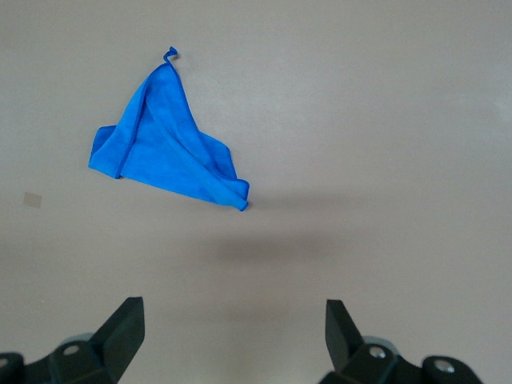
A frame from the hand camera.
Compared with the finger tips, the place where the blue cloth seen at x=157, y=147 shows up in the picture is higher.
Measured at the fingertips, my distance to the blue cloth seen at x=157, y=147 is 430 millimetres.
